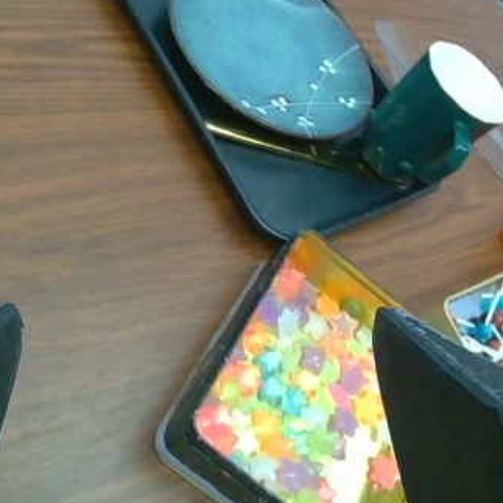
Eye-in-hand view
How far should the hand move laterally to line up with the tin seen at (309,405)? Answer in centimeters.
right by 6.1
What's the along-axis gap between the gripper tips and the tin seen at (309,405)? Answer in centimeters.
9.5
